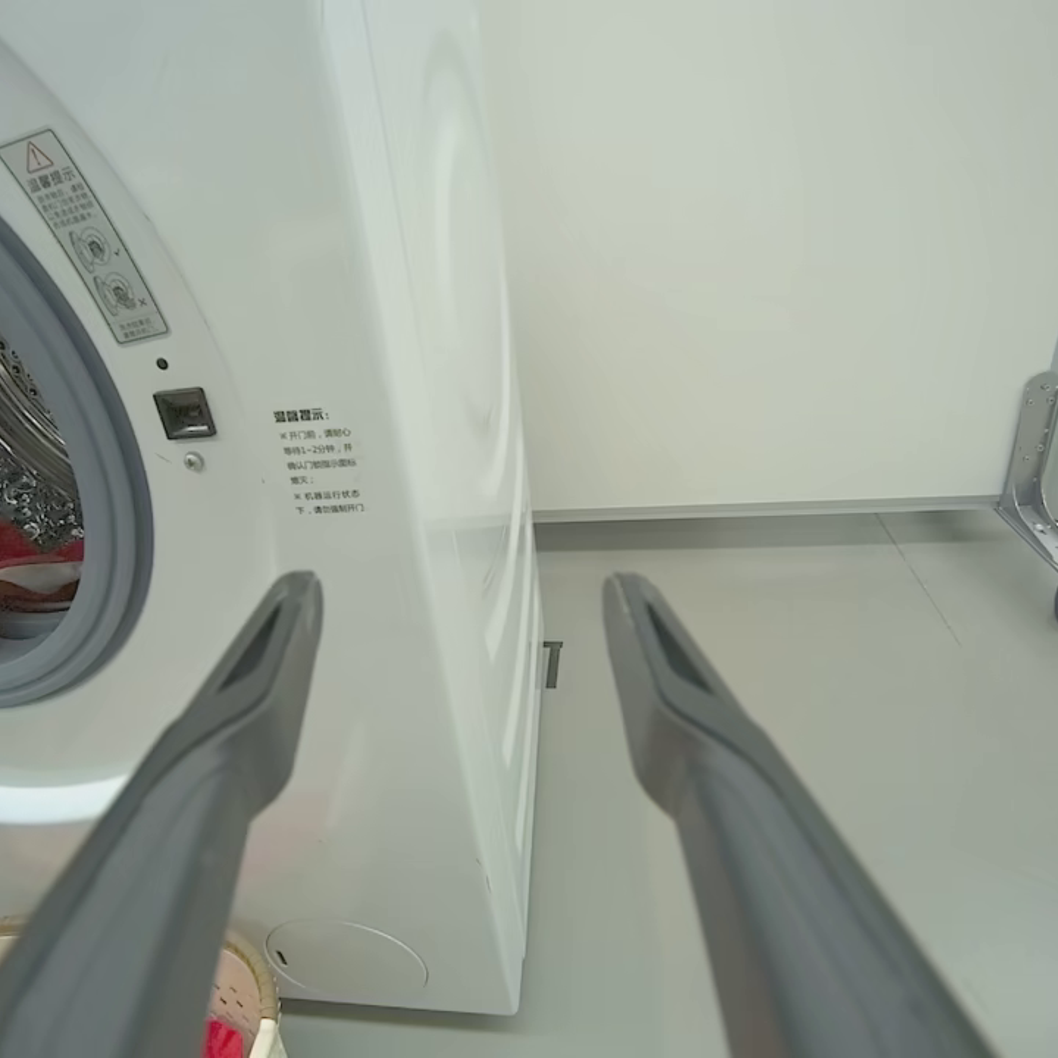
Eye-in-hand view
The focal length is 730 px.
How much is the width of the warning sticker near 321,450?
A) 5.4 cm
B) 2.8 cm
B
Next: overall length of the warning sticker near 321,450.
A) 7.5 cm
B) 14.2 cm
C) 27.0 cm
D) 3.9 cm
D
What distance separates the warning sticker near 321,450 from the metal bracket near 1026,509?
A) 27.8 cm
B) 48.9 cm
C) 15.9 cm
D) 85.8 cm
D
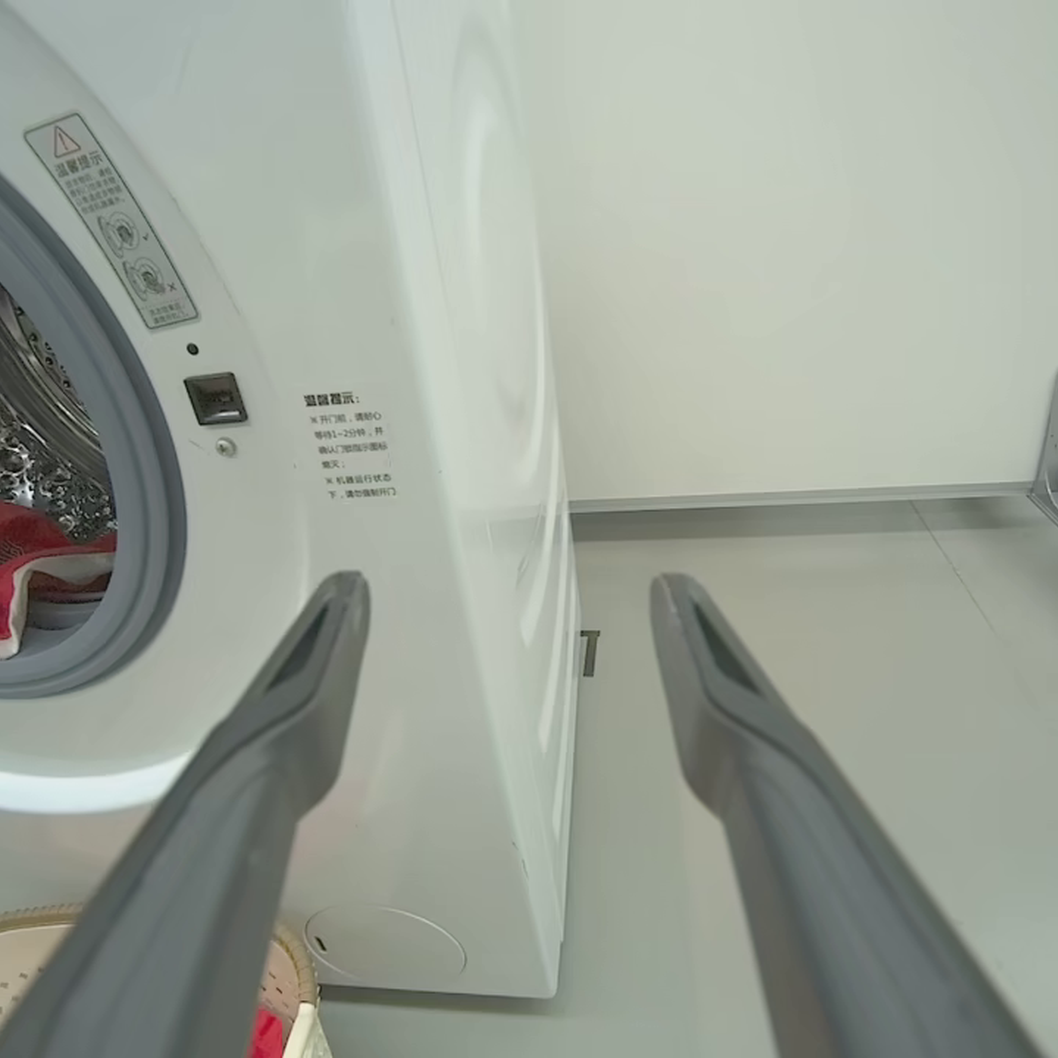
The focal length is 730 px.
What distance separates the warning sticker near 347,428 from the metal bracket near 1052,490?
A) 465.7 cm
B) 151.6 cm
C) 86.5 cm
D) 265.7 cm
C
